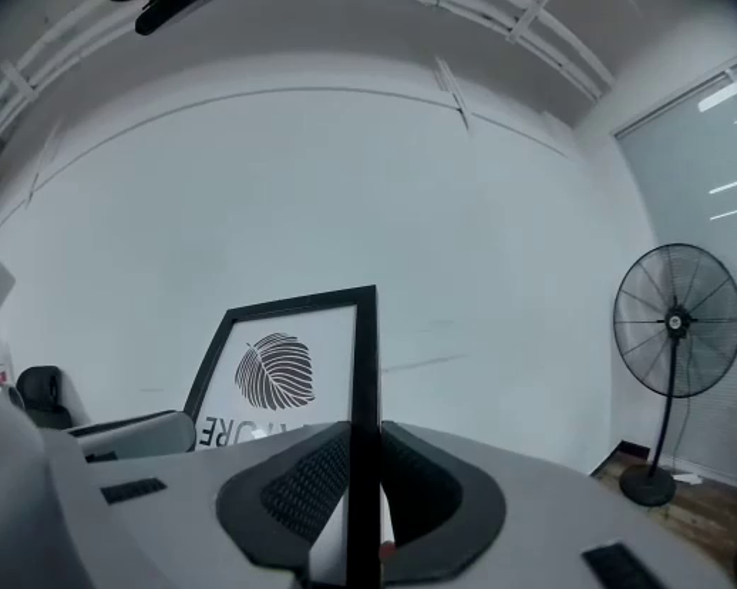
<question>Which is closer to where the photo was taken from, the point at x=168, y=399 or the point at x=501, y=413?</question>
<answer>The point at x=168, y=399.</answer>
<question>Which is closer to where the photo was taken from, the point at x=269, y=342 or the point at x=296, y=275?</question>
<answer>The point at x=269, y=342.</answer>
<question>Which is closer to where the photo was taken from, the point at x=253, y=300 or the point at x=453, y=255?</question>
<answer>The point at x=253, y=300.</answer>
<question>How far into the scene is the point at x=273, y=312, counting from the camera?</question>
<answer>15.1 centimeters.</answer>
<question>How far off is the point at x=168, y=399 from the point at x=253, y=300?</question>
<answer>41.0 centimeters.</answer>
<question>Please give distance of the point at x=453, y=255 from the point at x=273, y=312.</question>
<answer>64.3 centimeters.</answer>
